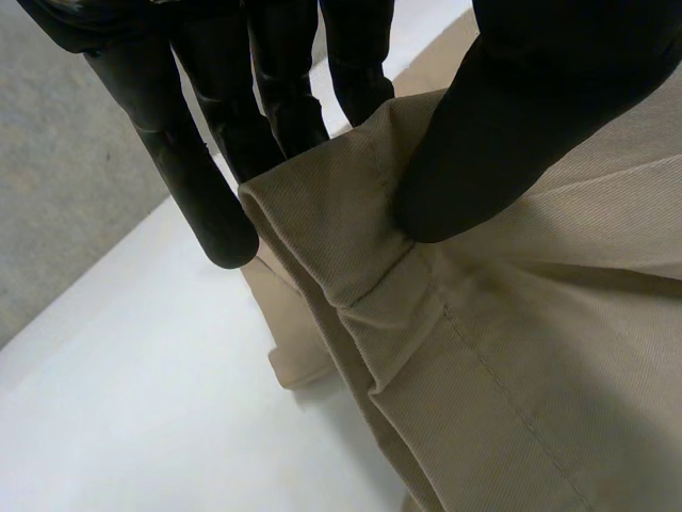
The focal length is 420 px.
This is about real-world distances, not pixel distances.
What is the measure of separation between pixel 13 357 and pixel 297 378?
1.636 ft

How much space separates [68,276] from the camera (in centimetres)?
63.0

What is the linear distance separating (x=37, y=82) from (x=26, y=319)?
340 millimetres

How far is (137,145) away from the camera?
616 mm

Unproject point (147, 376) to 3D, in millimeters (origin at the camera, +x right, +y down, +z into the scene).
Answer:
(-168, 100, 359)

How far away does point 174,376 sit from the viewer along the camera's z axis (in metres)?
0.342

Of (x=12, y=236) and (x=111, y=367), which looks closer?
(x=111, y=367)

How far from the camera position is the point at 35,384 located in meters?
0.463

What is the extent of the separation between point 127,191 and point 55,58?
18.9 cm

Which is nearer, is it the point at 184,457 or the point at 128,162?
the point at 184,457

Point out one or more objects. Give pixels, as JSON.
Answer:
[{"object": "hem", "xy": [352, 244]}]

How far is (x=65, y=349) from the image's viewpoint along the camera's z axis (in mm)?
482

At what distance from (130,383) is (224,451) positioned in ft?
0.491

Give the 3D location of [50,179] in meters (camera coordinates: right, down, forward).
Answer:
(-0.405, -0.111, 0.576)

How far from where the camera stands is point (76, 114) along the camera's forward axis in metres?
0.565

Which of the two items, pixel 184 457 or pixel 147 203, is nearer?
pixel 184 457

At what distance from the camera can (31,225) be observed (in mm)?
583

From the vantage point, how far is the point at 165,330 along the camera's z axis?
1.297 ft
